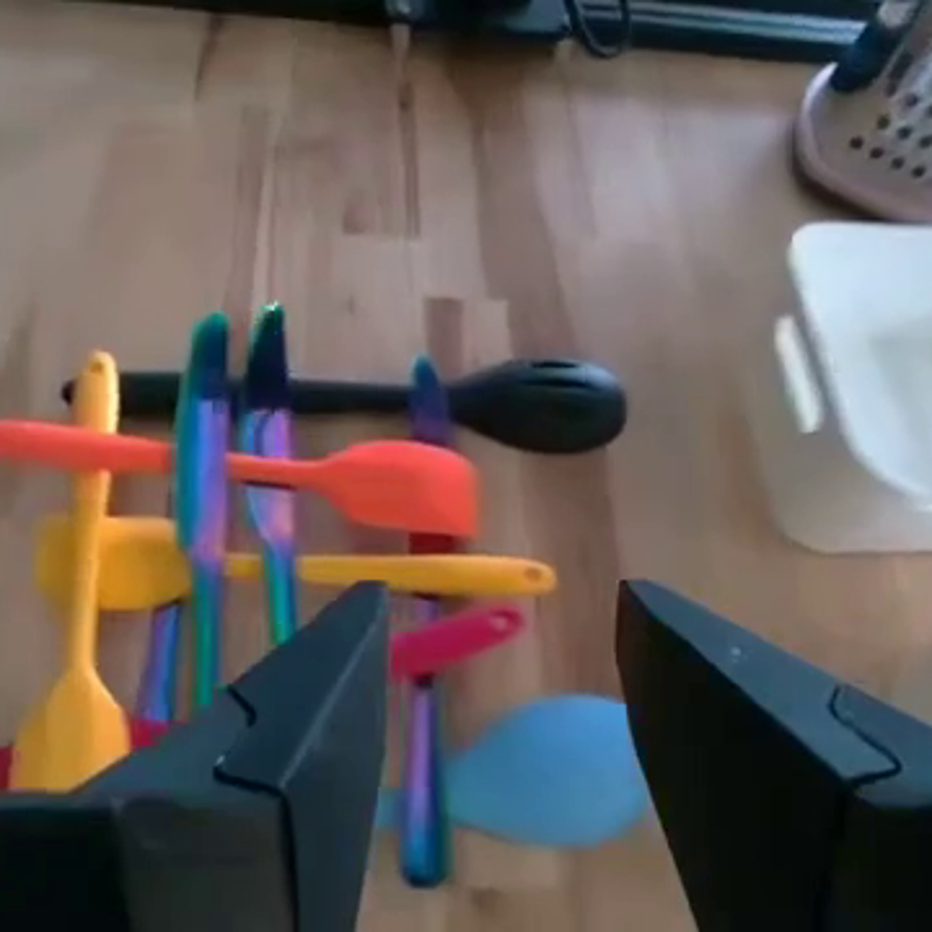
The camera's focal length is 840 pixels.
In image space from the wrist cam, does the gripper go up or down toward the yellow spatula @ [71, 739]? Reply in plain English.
To line up on the yellow spatula @ [71, 739], the camera view shows the gripper should go down.
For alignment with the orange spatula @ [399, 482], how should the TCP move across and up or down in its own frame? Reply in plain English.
To line the gripper up with the orange spatula @ [399, 482] in its own frame, it should move 2.5 centimeters left and 7.3 centimeters down.
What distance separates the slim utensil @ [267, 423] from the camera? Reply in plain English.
The slim utensil @ [267, 423] sits 35.3 centimeters from the camera.
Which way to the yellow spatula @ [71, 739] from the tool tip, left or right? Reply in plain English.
Compared with the jaws, the yellow spatula @ [71, 739] is off to the left.
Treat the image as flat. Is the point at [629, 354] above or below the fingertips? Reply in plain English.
The point at [629, 354] appears above the fingertips in the image.
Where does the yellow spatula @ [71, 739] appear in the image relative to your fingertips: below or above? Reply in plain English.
In the image, the yellow spatula @ [71, 739] is below the fingertips.
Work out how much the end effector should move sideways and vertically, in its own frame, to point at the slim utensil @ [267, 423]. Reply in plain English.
To line the gripper up with the slim utensil @ [267, 423] in its own frame, it should move 8.1 centimeters left and 5.2 centimeters down.
